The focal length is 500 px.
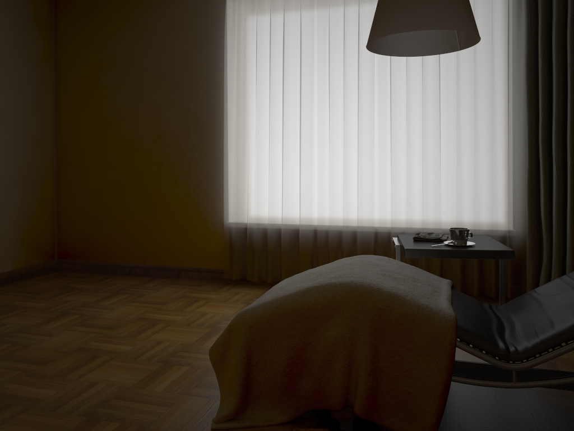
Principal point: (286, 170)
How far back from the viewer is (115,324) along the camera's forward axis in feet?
9.52

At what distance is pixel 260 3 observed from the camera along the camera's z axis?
376cm

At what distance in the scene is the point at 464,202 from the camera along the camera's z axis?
11.0ft

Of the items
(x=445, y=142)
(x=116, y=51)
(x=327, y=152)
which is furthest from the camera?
(x=116, y=51)

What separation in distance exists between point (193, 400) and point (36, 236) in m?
2.92

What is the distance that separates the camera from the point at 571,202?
2832mm

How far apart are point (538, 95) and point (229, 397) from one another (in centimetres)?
256

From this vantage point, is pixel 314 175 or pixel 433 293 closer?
pixel 433 293

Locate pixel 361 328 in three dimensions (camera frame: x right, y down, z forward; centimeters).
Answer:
(25, 53, 168)

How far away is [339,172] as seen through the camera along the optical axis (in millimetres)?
3600

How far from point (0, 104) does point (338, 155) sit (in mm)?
2671

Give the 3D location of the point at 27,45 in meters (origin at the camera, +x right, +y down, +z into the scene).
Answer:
(-2.18, -1.05, 4.15)

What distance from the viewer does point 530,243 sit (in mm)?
3130

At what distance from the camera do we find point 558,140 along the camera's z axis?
2.92 metres

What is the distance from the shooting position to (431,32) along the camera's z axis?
7.23 ft

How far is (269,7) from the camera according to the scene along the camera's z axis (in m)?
3.74

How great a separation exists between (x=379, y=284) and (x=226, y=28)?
270cm

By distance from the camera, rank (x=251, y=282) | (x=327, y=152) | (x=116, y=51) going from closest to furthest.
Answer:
(x=327, y=152) → (x=251, y=282) → (x=116, y=51)

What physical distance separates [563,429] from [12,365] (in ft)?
7.61

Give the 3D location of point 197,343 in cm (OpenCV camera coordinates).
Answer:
(-47, 90, 258)

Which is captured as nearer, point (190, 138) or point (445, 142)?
point (445, 142)

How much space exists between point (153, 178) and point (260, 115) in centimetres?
110

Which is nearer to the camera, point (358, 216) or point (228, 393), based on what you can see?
point (228, 393)
